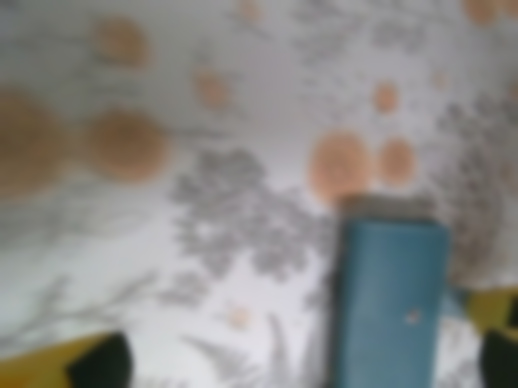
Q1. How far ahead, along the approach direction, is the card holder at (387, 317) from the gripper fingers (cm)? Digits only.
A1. 8.2

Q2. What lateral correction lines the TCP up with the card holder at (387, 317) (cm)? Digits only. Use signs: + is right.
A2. +4.6

